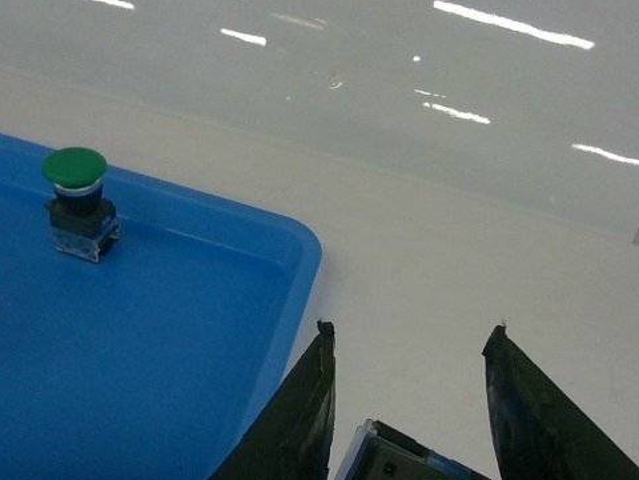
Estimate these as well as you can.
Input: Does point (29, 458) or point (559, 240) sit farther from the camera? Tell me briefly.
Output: Point (559, 240) sits farther back.
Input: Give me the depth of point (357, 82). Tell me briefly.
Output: That's 534 millimetres.
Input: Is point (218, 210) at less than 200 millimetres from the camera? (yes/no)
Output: No.
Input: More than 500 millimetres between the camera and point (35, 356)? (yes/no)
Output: No.
